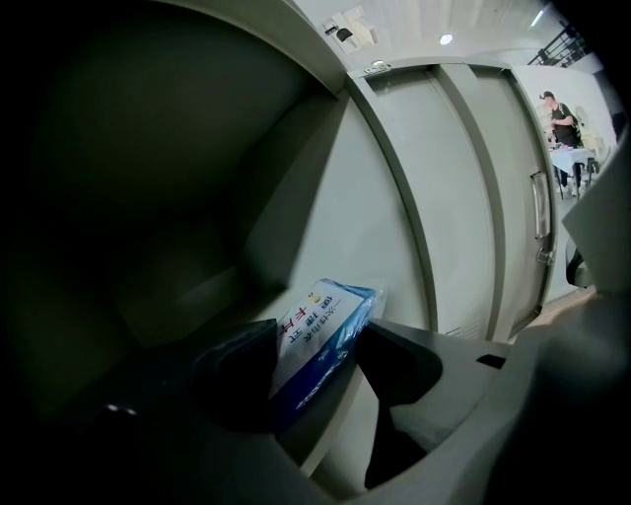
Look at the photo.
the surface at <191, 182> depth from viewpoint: 19.6 centimeters
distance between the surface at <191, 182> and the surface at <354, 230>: 27.2 centimeters
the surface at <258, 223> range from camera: 25.7 centimeters
